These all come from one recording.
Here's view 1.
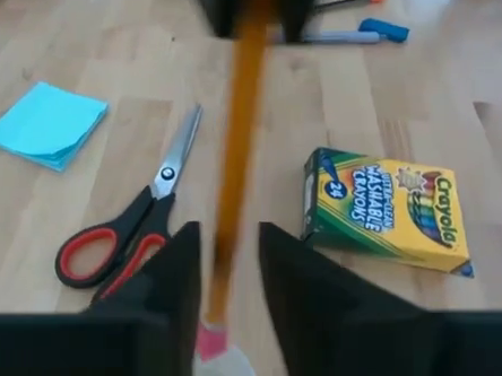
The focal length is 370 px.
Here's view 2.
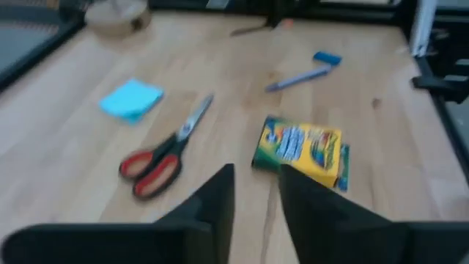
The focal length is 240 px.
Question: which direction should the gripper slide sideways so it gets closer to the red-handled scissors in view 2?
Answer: left

